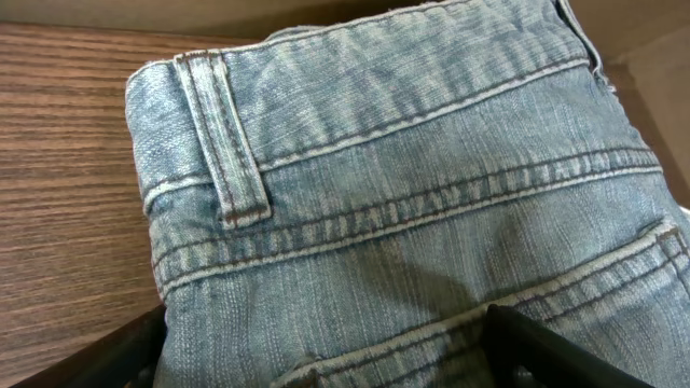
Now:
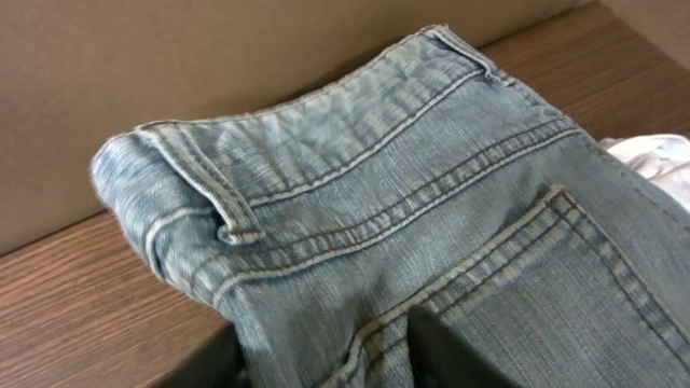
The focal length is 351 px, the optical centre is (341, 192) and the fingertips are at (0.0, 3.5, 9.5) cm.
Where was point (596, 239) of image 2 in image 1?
out of view
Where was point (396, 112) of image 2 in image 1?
[503, 66]
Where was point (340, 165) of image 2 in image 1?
[414, 113]
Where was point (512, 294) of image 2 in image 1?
[600, 336]
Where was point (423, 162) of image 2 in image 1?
[520, 138]
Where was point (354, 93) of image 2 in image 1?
[458, 21]
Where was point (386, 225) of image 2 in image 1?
[453, 203]
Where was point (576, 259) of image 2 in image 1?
[678, 313]
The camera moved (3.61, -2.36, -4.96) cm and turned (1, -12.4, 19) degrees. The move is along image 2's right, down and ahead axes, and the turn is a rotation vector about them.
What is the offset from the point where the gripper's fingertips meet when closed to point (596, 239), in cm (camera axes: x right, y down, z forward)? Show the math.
In image 1: out of view, so can't triangulate
Depth ~ 12.9 cm
Right of the camera = (x - centre x) * depth / focal length = (596 - 341) * 12.9 / 351 = 9.4 cm
Down from the camera = (y - centre y) * depth / focal length = (239 - 192) * 12.9 / 351 = 1.7 cm
From the fingertips = (right, down, depth) - fingertips = (9.4, 1.7, 12.9) - (0.0, 3.5, 9.5) = (9.4, -1.8, 3.4) cm
Between the fingers? no
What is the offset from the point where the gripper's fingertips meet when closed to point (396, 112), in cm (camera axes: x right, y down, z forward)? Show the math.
In image 1: (503, 66)
Lens distortion: small
With the camera's turn undone = (503, 66) rotated by (-1, 12.4, -19) degrees = (546, -6)
Parallax in x = 546 - 396 = 150 px
Pixels from centre = 546 - 341 = 205 px
Depth = (focal length * move right - pixels from centre * move ahead) / parallax = (351 * 3.61 - 205 * (-4.96)) / 150 = (1267.11 - (-1016.8)) / 150 = 2283.91 / 150 = 15.2 cm
Right of the camera = (x - centre x) * depth / focal length = (396 - 341) * 15.2 / 351 = 2.4 cm
Down from the camera = (y - centre y) * depth / focal length = (112 - 192) * 15.2 / 351 = -3.5 cm
From the fingertips = (right, down, depth) - fingertips = (2.4, -3.5, 15.2) - (0.0, 3.5, 9.5) = (2.4, -7.0, 5.7) cm
Between the fingers? no
